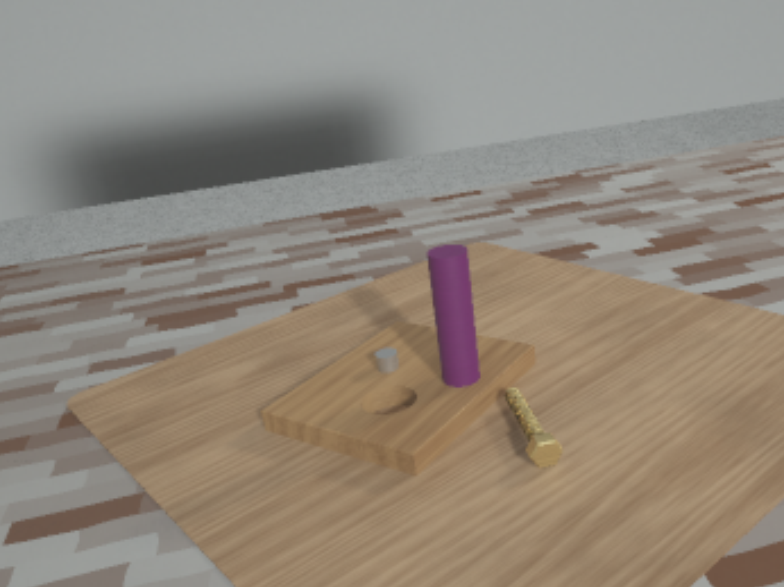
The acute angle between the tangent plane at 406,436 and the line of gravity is 90°.
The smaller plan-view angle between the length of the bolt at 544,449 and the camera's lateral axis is 83°.
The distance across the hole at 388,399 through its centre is 2.7 cm.
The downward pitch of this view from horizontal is 21°.
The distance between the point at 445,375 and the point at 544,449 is 7.2 cm.
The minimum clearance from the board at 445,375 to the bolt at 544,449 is 0.7 cm.
